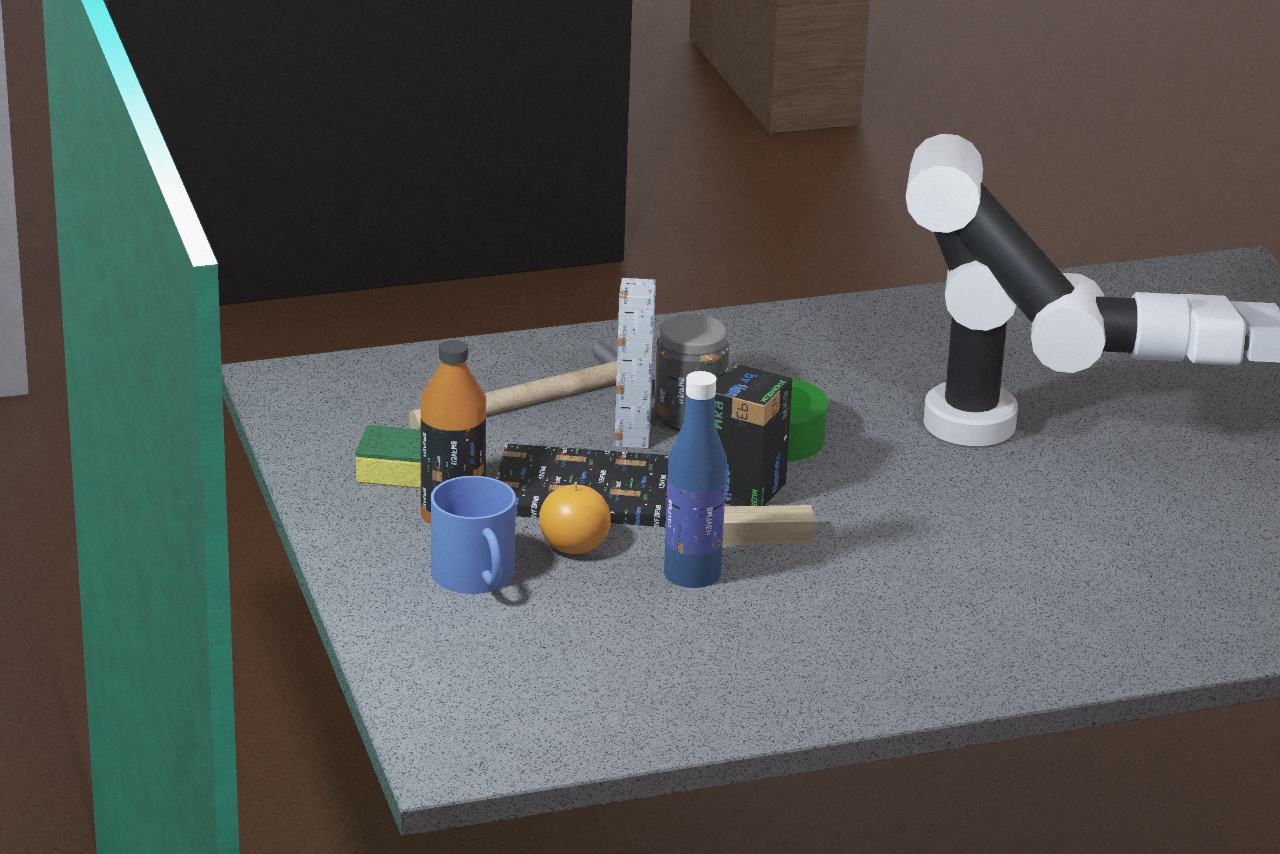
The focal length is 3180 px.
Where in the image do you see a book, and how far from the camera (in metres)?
[597,470], 3.483 metres

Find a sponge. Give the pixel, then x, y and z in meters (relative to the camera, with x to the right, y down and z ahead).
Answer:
(389, 456), at (-0.271, 0.032, 3.449)

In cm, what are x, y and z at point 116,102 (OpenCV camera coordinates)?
(-48.4, -30.0, 294.7)

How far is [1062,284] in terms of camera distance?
347.2 cm

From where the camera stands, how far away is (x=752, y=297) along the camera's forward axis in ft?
17.762

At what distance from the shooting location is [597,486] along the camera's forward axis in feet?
11.327

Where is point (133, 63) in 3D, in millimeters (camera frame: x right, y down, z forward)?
(-806, -579, 5070)

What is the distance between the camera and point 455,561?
3.265 meters

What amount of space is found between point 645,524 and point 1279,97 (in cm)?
319.1

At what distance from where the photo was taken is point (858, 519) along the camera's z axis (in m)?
3.436

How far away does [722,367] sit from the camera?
11.703 feet

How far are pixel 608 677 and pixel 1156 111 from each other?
3301 millimetres

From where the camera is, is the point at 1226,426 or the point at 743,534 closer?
the point at 743,534

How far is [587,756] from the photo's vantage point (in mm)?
3033

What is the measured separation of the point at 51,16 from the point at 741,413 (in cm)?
84.4

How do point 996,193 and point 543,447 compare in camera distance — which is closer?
point 543,447

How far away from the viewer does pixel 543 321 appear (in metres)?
5.312

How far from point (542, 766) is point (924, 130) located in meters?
3.226

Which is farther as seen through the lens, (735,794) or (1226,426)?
(735,794)
